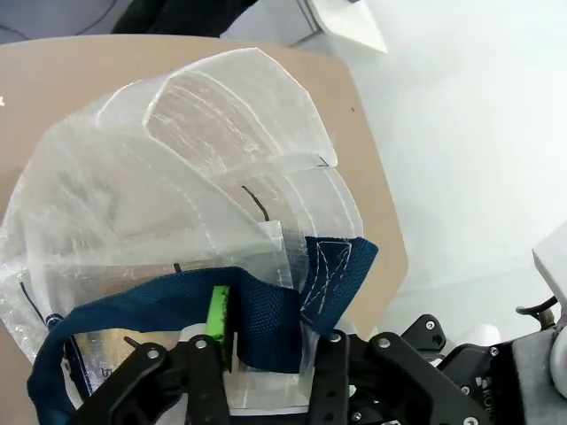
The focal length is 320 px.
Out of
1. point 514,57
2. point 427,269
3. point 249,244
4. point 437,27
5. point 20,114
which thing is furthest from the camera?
point 427,269

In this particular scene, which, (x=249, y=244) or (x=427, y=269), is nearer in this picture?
(x=249, y=244)

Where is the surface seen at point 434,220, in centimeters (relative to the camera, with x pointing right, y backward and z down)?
(67.1, -125.6, 0.6)

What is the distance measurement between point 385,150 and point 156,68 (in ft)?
3.69

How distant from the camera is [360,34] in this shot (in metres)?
0.92

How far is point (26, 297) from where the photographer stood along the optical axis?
0.21 meters

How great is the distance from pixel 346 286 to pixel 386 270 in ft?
2.20

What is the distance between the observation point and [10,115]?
21.4 cm

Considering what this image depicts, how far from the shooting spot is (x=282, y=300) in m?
0.12

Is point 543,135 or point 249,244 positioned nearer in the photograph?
point 249,244

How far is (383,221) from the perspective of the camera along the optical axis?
768 mm

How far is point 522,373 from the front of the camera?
99 millimetres

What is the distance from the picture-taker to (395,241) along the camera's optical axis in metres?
0.81

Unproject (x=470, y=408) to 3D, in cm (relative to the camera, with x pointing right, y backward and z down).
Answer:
(5.3, -6.5, 5.1)

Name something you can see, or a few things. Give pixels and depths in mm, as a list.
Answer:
- blue handle (266, 311): 120 mm

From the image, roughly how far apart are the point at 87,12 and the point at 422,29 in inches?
58.46

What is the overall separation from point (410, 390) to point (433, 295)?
147.8 centimetres

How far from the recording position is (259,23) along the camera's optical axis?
58.77 inches
